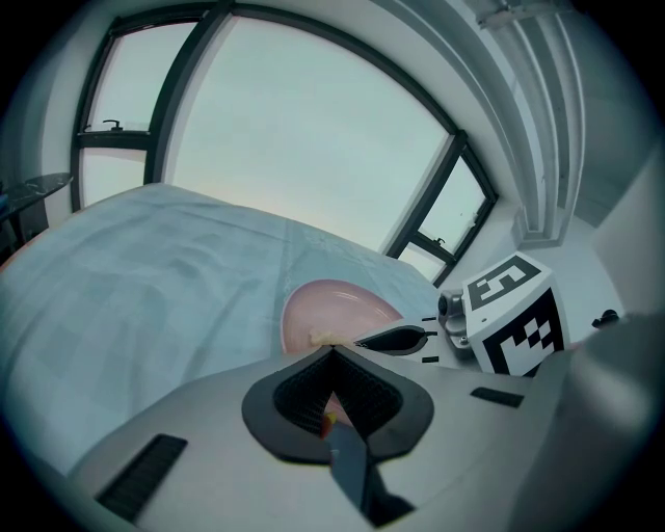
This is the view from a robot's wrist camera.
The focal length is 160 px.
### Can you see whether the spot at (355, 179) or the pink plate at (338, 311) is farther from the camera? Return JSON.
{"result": "spot at (355, 179)"}

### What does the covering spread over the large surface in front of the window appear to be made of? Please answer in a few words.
Fabric or a similar sheet

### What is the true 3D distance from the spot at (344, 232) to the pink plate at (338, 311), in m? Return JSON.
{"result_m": 0.823}

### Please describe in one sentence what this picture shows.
A wide-angle view from a gripper shows its dark-tipped jaws near a plate on a surface with a light blue covering, with a second gripper bearing black-and-white markers to the right and large windows behind.

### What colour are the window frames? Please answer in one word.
Black

